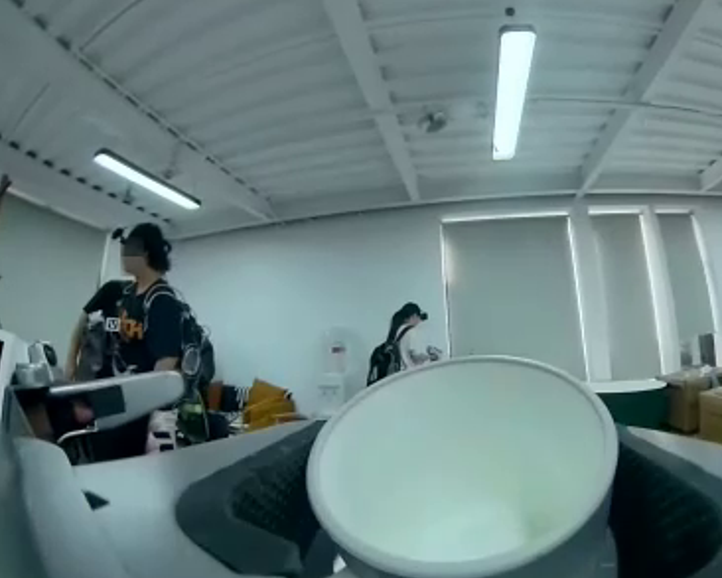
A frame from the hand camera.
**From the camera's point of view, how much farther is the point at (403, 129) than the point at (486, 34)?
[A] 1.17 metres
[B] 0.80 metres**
[A] 1.17 metres

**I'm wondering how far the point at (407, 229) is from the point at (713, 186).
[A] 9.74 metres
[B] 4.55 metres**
[B] 4.55 metres

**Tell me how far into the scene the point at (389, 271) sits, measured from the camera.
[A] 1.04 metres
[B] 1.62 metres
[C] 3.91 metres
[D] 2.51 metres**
[C] 3.91 metres

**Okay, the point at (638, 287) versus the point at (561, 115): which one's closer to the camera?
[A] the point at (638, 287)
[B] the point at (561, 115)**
[B] the point at (561, 115)

